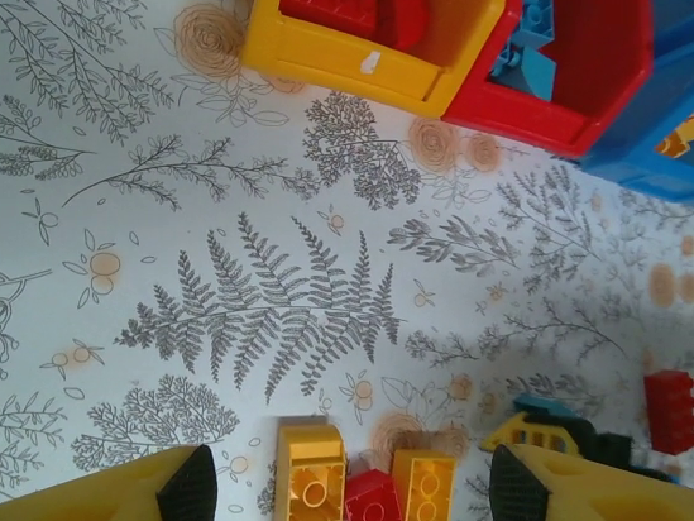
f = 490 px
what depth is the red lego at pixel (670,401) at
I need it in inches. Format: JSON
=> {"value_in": 15.6}
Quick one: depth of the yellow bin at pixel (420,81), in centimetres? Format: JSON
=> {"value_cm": 26.9}
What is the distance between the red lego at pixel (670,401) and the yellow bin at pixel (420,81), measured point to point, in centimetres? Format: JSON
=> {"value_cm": 32.9}
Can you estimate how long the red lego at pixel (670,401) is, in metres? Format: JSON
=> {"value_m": 0.067}
